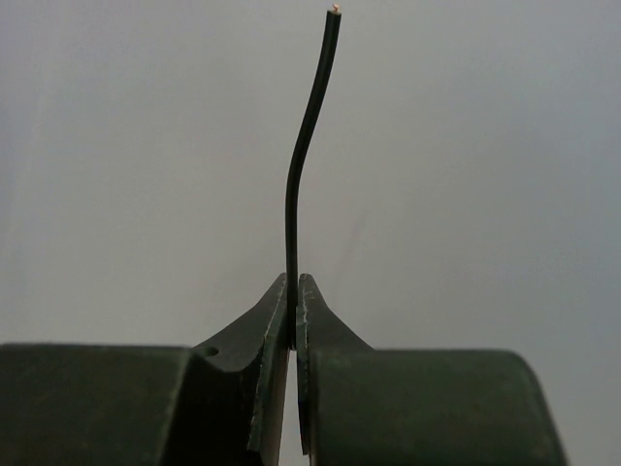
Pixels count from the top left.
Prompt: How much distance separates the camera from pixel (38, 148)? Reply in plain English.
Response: The distance between the lens and pixel (38, 148) is 12.1 inches.

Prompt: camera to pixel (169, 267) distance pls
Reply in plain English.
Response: Pixel (169, 267) appears at a camera distance of 11.4 inches.

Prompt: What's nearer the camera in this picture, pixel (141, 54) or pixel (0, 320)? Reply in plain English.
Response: Between pixel (141, 54) and pixel (0, 320), the one that comes first in depth is pixel (141, 54).

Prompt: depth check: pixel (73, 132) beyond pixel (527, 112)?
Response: Yes.

